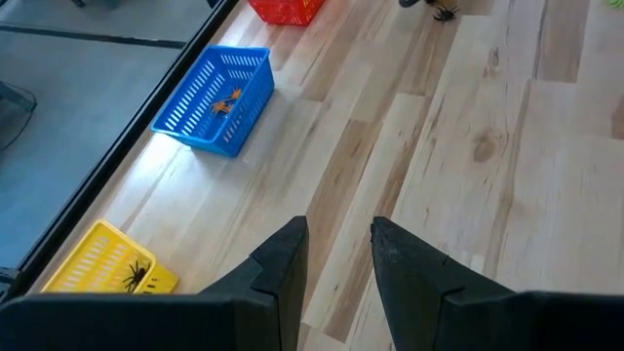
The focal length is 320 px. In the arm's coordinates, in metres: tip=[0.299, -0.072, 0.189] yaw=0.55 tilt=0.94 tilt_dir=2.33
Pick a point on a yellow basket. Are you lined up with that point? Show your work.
Yellow basket: at (94, 271)
Where the gripper would land if it went straight down: (390, 319)
Error right in the picture ≈ -0.324 m
Error up in the picture ≈ 0.058 m
Picture right, in the arm's axes = (cos(yaw), sin(yaw)) = (cos(0.55), sin(0.55)) = (0.853, 0.523)
Picture up, in the arm's axes = (-sin(yaw), cos(yaw)) = (-0.523, 0.853)
Move = error right × picture right + error up × picture up = -0.324 × (0.853, 0.523) + 0.058 × (-0.523, 0.853) = (-0.307, -0.120) m
Target = tip + move = (0.299, -0.072) + (-0.307, -0.120) = (-0.008, -0.192) m
Length of the move = √((-0.307)² + (-0.120)²) = 0.330 m
Lined up (within 0.02 m)? 0.330 ≥ 0.02, so no
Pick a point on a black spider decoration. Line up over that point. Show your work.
Black spider decoration: at (445, 16)
Where the gripper would land if it went straight down: (390, 319)
Error right in the picture ≈ 0.120 m
Error up in the picture ≈ 0.368 m
Picture right, in the arm's axes = (cos(yaw), sin(yaw)) = (cos(0.55), sin(0.55)) = (0.853, 0.523)
Picture up, in the arm's axes = (-sin(yaw), cos(yaw)) = (-0.523, 0.853)
Move = error right × picture right + error up × picture up = 0.120 × (0.853, 0.523) + 0.368 × (-0.523, 0.853) = (-0.090, 0.377) m
Target = tip + move = (0.299, -0.072) + (-0.090, 0.377) = (0.209, 0.305) m
Length of the move = √((-0.090)² + 0.377²) = 0.388 m
Lined up before moving (within 0.02 m)? 0.388 ≥ 0.02, so no
